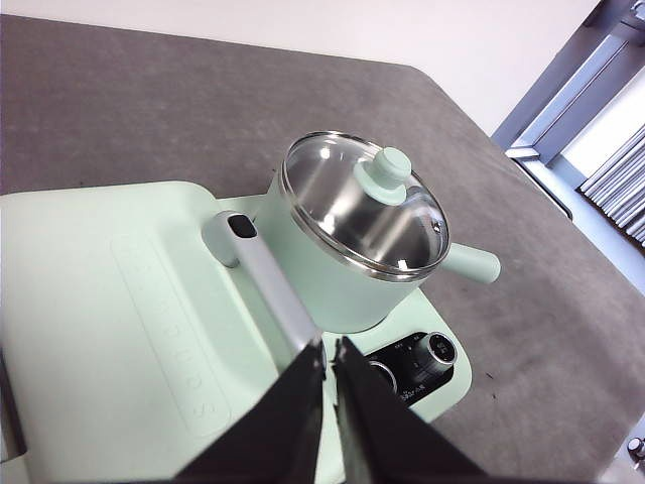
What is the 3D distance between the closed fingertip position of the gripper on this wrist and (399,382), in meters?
0.277

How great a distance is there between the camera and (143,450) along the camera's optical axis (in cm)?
24.0

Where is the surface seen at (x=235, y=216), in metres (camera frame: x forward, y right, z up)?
(0.323, -0.067, 0.018)

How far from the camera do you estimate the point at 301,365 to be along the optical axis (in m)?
0.102

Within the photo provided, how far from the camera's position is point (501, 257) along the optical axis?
70.0 centimetres

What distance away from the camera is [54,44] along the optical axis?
557 mm

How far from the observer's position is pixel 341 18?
2.840ft

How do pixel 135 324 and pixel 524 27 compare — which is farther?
pixel 524 27

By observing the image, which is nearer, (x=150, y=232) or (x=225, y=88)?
(x=150, y=232)

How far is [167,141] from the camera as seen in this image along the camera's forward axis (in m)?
0.533

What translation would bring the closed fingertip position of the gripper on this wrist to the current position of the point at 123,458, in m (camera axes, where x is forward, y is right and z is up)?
(0.110, -0.106, -0.080)

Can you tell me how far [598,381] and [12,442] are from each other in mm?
636

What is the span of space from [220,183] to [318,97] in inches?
12.72

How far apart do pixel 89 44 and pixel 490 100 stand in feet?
3.985

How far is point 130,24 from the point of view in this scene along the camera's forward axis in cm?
64.9

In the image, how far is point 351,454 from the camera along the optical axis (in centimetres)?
10.0

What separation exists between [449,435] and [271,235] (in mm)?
261

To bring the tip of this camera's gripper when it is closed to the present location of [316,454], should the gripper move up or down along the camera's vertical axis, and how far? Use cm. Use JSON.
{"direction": "down", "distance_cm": 2.0}

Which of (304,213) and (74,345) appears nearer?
(74,345)

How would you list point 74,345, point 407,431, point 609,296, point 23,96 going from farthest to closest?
point 609,296 → point 23,96 → point 74,345 → point 407,431

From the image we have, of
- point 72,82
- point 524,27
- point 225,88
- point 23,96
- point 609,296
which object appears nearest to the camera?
point 23,96

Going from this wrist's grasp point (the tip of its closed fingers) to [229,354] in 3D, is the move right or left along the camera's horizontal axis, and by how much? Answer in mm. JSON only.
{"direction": "left", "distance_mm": 66}

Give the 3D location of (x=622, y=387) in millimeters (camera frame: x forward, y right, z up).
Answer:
(616, 392, -195)

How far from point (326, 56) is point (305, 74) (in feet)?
0.385

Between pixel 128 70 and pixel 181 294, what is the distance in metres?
0.414

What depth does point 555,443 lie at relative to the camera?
49.4 centimetres

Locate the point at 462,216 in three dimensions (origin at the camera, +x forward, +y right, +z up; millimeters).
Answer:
(730, 210, 42)
